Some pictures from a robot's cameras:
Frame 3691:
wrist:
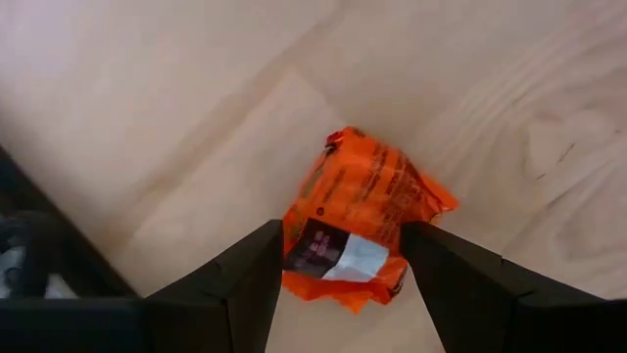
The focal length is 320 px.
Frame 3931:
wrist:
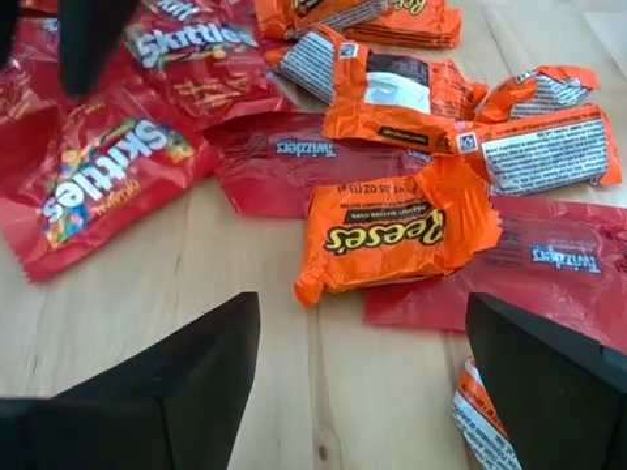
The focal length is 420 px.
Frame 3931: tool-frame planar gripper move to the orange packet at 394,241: right by 1 cm and up by 0 cm
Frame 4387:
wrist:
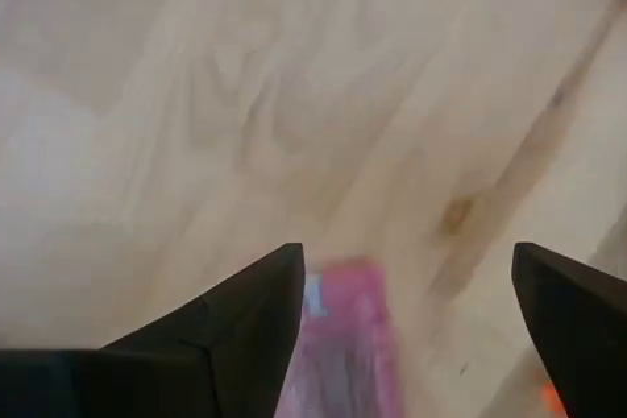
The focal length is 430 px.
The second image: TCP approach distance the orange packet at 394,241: 5 cm
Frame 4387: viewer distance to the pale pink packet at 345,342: 17 cm
